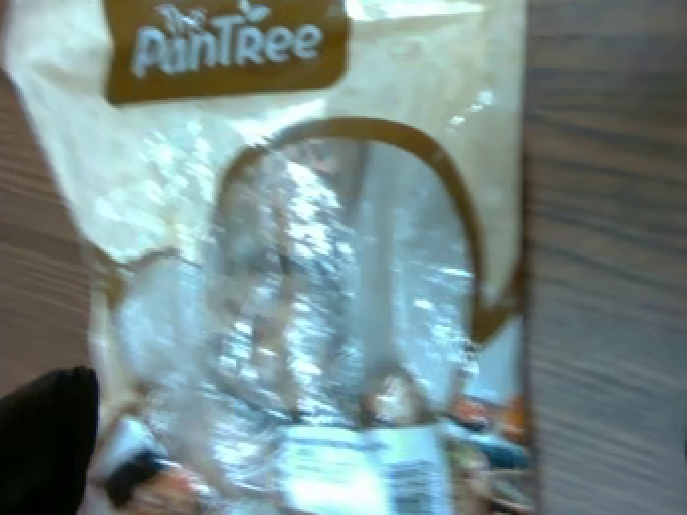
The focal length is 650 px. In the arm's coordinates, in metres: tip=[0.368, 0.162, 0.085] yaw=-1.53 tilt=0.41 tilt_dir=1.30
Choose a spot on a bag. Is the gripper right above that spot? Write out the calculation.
Bag: pixel (263, 35)
Going straight down, the gripper lands at: (519, 207)
Error right in the image ≈ -0.068 m
Error up in the image ≈ 0.044 m
Image right, in the arm's axes = (cos(yaw), sin(yaw)) = (cos(-1.53), sin(-1.53)) = (0.041, -0.999)
Image up, in the arm's axes = (-sin(yaw), cos(yaw)) = (0.999, 0.041)
Move = error right × image right + error up × image up = -0.068 × (0.041, -0.999) + 0.044 × (0.999, 0.041) = (0.041, 0.070) m
New position = tip + move = (0.368, 0.162) + (0.041, 0.070) = (0.409, 0.232) m
Length of the move = √(0.041² + 0.070²) = 0.081 m
Lined up (within 0.02 m)? 0.081 ≥ 0.02, so no
